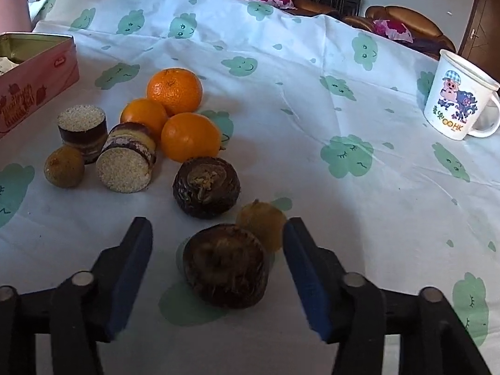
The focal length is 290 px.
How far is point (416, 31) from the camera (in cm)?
276.0
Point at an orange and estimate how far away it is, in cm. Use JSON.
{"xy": [190, 134], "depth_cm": 17.9}
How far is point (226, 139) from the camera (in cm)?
21.9
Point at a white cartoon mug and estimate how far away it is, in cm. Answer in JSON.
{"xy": [453, 95], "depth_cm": 25.8}
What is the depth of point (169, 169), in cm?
18.7
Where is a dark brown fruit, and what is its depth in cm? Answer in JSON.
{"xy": [206, 182], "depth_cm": 15.1}
